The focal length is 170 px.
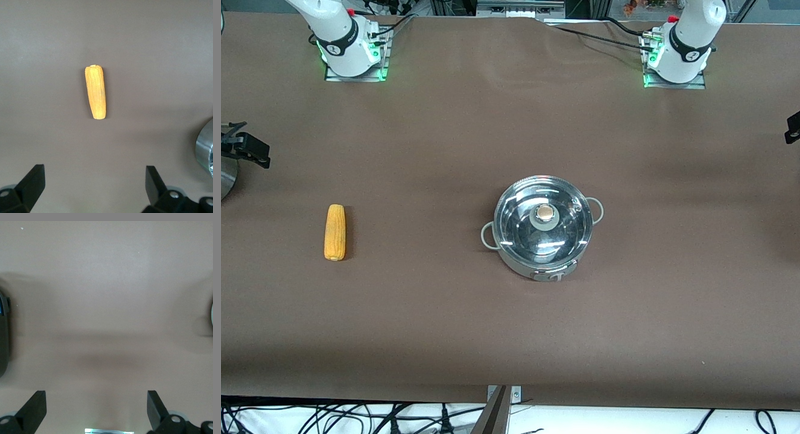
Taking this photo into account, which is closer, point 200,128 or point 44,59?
point 44,59

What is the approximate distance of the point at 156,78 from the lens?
509 mm

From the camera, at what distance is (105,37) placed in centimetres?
48.4

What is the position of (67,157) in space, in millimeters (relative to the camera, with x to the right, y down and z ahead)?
(-125, 167, 558)

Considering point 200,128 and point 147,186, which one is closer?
point 147,186

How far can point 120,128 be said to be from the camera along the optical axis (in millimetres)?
540

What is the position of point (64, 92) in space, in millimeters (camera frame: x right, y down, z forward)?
(-127, -42, 515)

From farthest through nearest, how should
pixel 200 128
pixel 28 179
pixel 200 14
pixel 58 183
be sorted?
pixel 58 183
pixel 200 128
pixel 200 14
pixel 28 179

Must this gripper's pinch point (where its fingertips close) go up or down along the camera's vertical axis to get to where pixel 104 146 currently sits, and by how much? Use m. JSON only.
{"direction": "down", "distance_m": 0.067}

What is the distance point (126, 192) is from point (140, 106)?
0.992ft

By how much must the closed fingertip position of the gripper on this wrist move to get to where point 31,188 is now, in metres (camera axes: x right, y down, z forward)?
(-0.045, -0.001, -0.040)

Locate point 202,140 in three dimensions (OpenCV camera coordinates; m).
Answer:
(0.292, 0.104, 0.513)

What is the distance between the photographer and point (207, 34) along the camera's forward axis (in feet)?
1.590

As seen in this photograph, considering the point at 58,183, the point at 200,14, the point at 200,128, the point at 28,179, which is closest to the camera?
the point at 28,179

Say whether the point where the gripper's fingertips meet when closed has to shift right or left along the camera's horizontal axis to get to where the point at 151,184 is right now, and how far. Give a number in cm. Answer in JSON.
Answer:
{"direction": "right", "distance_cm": 4.3}

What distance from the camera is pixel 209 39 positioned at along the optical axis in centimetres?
48.7

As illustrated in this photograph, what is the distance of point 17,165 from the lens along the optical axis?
56.1 centimetres

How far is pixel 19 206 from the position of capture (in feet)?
0.295

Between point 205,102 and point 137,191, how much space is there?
0.371 metres

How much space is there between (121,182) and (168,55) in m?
0.436

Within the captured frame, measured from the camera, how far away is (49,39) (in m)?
0.483

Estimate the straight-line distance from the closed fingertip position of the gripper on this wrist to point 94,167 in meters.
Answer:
0.428

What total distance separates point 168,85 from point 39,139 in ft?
1.426

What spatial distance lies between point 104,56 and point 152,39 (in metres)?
0.145

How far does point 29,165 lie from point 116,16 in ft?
1.747

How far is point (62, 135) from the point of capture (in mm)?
542

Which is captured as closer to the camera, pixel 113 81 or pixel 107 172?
pixel 113 81
